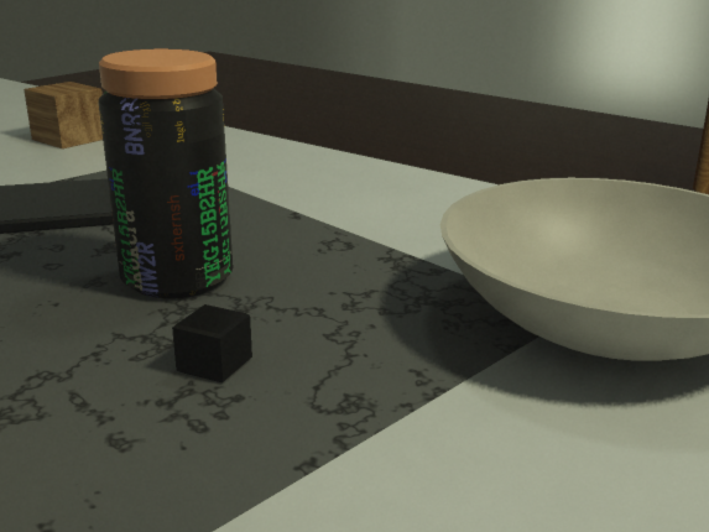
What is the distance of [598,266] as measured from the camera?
1.526ft

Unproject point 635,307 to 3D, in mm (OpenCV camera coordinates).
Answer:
(147, 22, 423)

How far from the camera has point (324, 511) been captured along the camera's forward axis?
0.29 metres

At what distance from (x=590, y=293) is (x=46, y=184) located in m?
0.38

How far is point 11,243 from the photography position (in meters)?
0.51

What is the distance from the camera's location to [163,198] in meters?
0.41

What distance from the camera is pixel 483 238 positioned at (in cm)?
44.9

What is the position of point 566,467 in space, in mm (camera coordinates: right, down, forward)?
(80, 76, 307)

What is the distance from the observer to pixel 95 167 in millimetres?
655

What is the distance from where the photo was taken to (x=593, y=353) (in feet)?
1.19

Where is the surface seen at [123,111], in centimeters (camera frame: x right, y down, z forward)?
(-10.9, -7.3, 39.8)

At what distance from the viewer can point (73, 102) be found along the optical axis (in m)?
0.70

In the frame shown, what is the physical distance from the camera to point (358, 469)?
1.009ft
